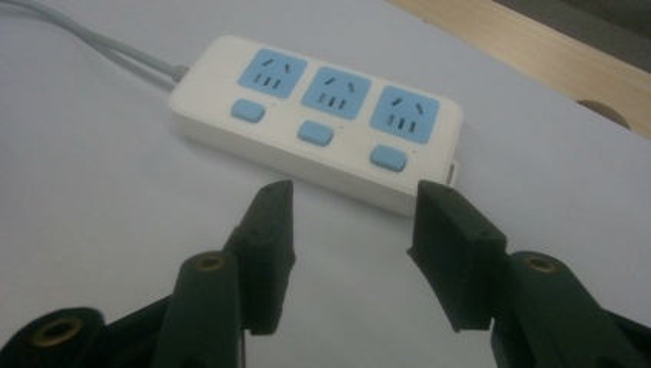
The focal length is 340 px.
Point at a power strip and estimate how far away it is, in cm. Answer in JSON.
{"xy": [355, 132], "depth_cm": 18.7}
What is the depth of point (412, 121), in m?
0.191
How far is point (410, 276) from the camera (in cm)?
18.0
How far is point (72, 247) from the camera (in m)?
0.184
